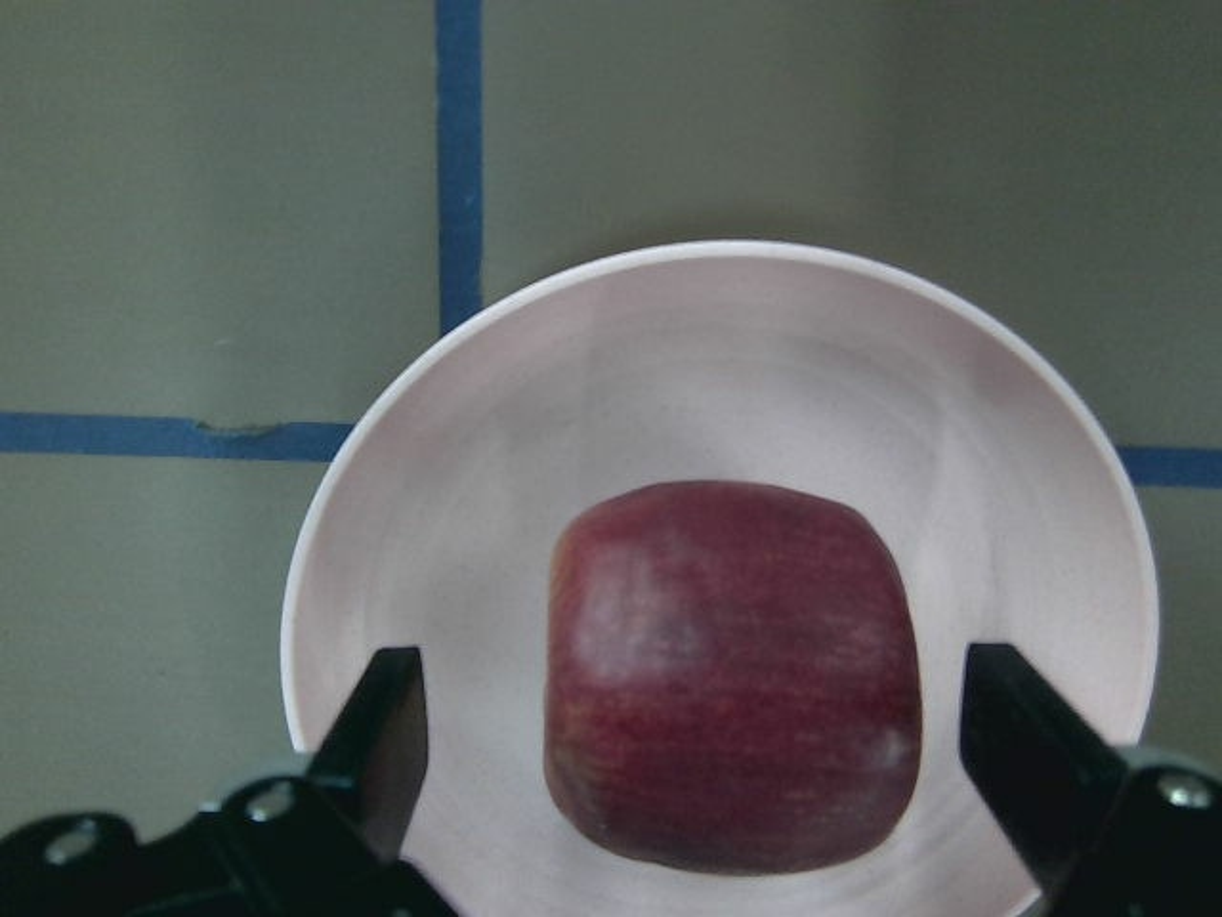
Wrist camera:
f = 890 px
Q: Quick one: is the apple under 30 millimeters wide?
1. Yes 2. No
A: 2
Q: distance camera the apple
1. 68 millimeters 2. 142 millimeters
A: 2
